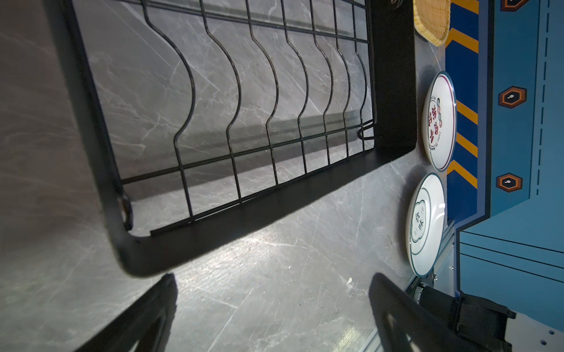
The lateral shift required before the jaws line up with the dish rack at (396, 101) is fifteen centimetres right.
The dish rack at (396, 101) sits twenty-four centimetres from the camera.
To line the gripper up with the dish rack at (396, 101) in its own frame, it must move five centimetres up.
